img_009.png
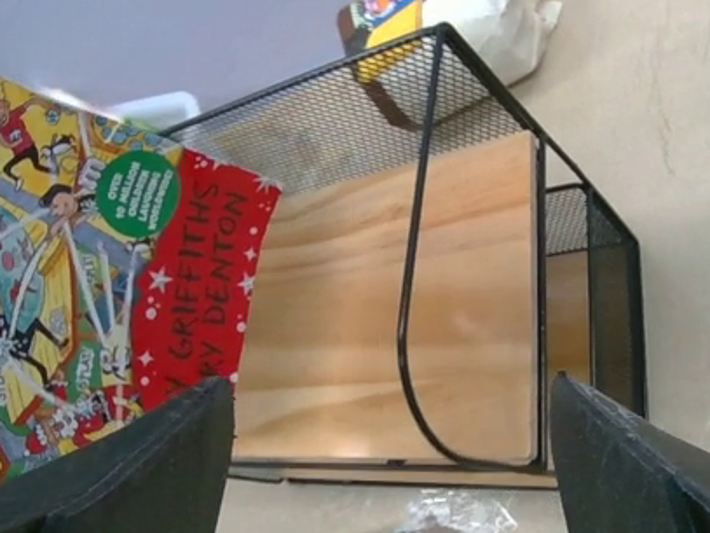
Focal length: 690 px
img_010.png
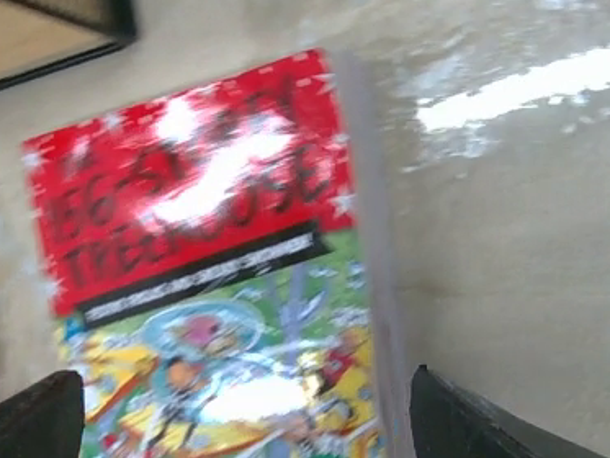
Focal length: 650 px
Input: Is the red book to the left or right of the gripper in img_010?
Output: left
